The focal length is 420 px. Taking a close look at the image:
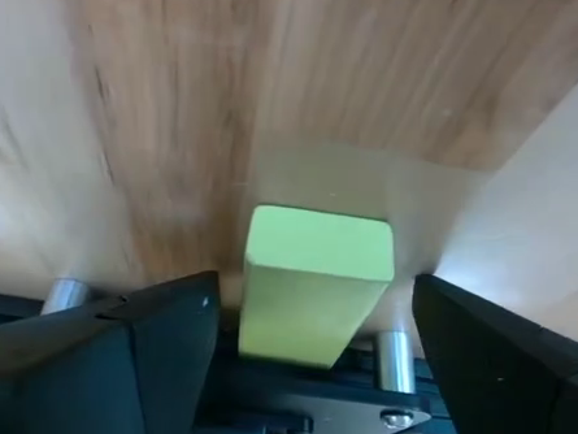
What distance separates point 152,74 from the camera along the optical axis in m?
0.067

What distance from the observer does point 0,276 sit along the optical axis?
0.438ft

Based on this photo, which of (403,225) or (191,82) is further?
(403,225)

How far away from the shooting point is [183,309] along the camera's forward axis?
0.273ft

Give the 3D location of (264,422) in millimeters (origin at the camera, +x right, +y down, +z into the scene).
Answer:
(-8, 67, 136)

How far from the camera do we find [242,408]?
0.444 ft

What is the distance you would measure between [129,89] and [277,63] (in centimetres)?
2.6

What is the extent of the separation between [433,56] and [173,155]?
49 mm

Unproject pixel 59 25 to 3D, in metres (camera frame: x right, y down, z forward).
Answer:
(-0.034, -0.028, 0.061)

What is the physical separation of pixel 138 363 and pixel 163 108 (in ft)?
0.139

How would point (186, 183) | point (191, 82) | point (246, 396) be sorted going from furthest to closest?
point (246, 396) > point (186, 183) > point (191, 82)

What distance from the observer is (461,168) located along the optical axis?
0.256 feet

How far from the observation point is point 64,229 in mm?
107

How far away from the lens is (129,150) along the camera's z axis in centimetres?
8.1

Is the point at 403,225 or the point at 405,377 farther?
the point at 405,377

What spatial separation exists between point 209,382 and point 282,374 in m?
0.022

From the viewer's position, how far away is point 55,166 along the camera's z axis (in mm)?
87

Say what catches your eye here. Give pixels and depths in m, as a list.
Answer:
- light green block [317, 285]: 0.090 m
